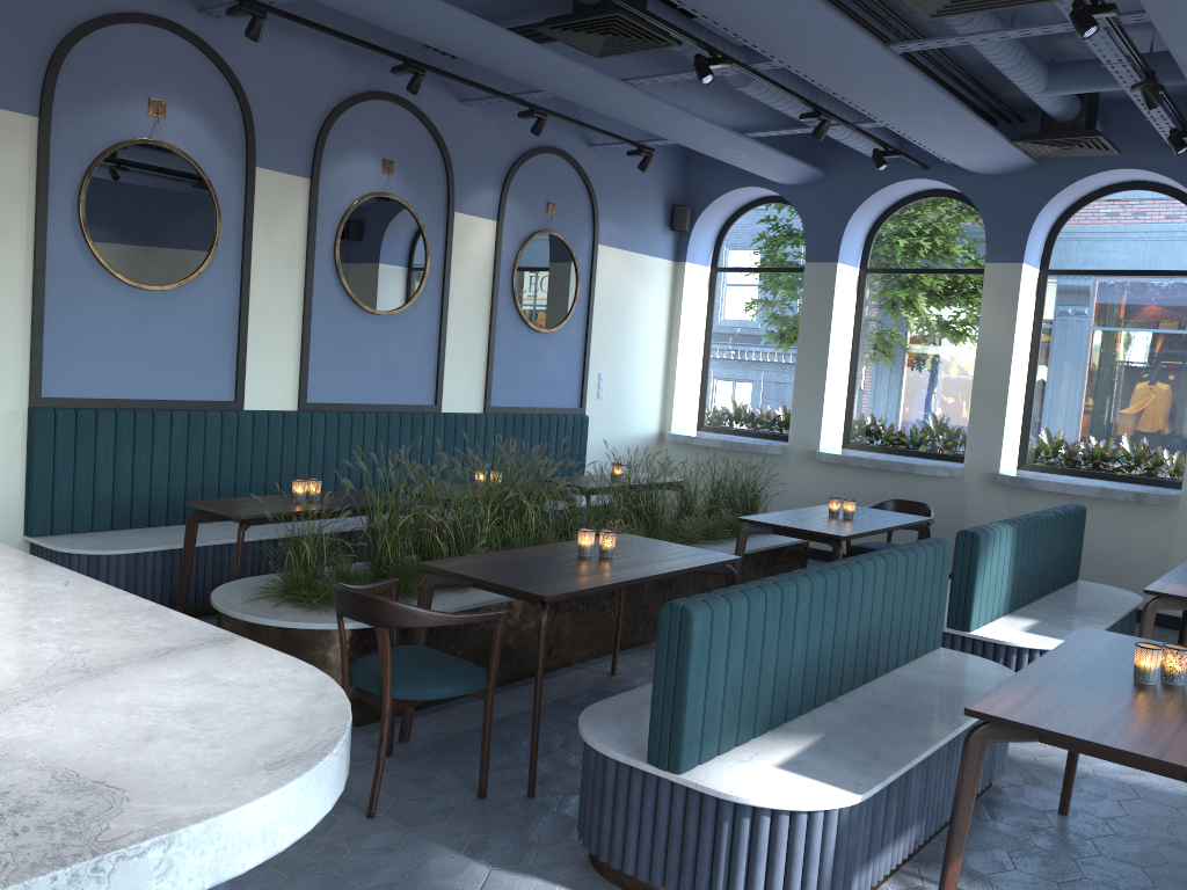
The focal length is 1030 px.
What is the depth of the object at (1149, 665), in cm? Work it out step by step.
Edge pixels: (1149, 641), (1145, 684)
Actual size ~ 13.8 cm
Apparent size = sqrt((1149 - 1145)**2 + (684 - 641)**2) = 43 px
Distance from the camera = focal length * actual size / apparent size = 1030 * 13.8 / 43 = 330.6 cm
